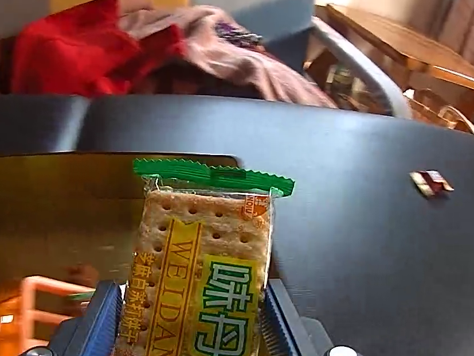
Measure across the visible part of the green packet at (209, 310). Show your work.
True size ≈ 4.4 cm
Opposite edges: (124, 295), (258, 320)
Apparent size = √((258 - 124)² + (320 - 295)²) = 136 px
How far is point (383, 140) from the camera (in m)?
0.47
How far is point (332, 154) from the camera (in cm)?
41.9
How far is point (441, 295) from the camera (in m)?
0.27
